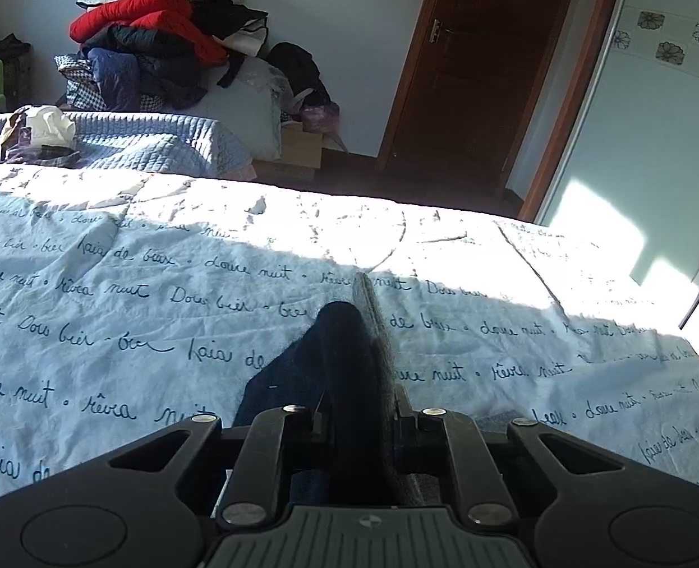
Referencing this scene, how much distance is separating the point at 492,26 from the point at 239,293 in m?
2.436

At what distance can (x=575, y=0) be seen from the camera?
1.875 meters

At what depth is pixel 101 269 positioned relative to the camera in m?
0.373

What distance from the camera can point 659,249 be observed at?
92.5cm

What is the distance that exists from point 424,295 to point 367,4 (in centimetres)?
212.0

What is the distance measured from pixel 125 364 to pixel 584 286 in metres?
0.616

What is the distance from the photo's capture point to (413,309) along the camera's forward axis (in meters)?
0.440

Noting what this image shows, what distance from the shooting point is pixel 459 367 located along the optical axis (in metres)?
0.381

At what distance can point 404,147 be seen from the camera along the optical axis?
2432 millimetres

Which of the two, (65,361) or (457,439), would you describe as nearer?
(457,439)

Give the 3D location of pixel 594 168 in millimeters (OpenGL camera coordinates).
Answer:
(832, 401, -1214)

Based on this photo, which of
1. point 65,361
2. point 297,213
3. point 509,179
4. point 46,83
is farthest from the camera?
point 509,179

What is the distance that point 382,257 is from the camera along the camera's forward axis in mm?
515

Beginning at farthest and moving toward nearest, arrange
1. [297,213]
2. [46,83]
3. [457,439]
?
[46,83] → [297,213] → [457,439]

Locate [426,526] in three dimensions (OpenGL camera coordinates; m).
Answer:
(0.011, -0.037, -0.055)

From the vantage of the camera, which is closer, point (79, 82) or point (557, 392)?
point (557, 392)

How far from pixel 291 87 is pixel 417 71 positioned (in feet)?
2.524

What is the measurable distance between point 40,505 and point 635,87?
1.512 metres

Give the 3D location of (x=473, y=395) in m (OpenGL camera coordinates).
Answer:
(0.110, -0.100, -0.354)

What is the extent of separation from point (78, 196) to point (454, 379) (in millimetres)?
524

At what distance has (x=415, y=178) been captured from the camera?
8.323 feet

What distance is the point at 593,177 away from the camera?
4.005 ft

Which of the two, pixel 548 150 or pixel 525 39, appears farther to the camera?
pixel 525 39
